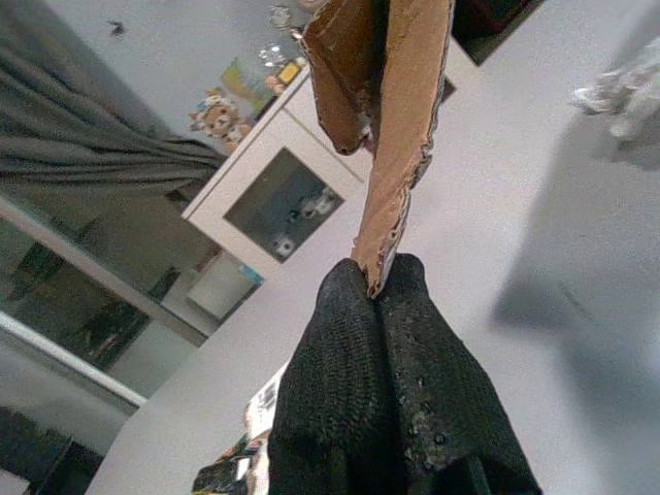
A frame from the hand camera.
the camera and the spot at pixel (273,432) more than 4cm apart? True or false?
true
the camera and the spot at pixel (554,303) more than 40cm apart? True or false?
false
the camera and the spot at pixel (496,428) more than 8cm apart? True or false?
false
the camera and the spot at pixel (533,152) more than 49cm apart? True or false?
false
the camera and the spot at pixel (604,98) more than 60cm apart? True or false?
false
